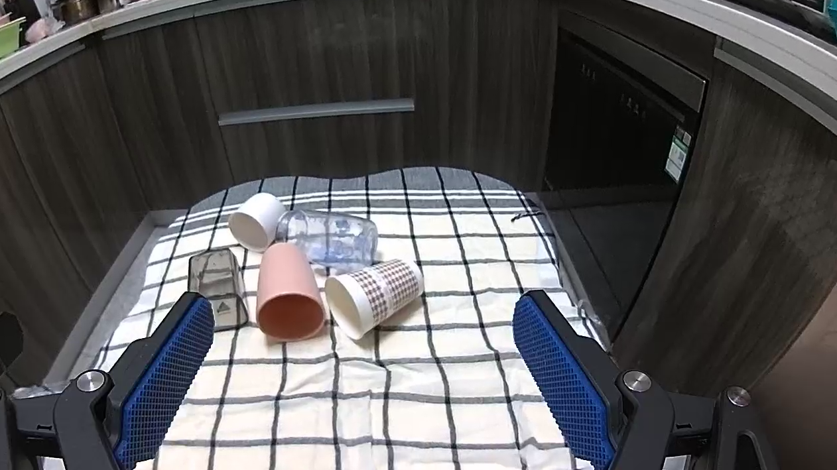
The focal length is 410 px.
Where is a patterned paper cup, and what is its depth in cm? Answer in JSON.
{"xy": [362, 297], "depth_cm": 40.1}
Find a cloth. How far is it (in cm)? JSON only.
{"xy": [402, 457], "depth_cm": 30.4}
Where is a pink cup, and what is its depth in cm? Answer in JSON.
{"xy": [288, 295], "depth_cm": 40.2}
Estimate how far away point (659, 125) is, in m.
0.560
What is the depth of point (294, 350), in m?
0.420
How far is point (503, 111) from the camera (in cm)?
113.6
